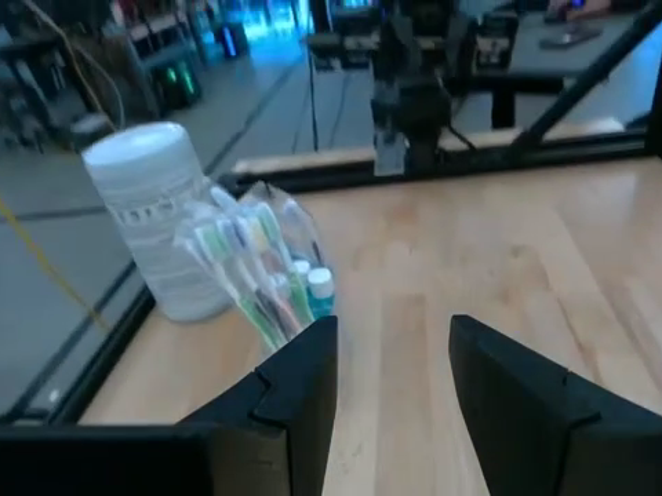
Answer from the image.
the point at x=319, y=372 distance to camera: 7.8 centimeters
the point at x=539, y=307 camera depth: 45.4 centimeters
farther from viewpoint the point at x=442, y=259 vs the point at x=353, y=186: the point at x=353, y=186
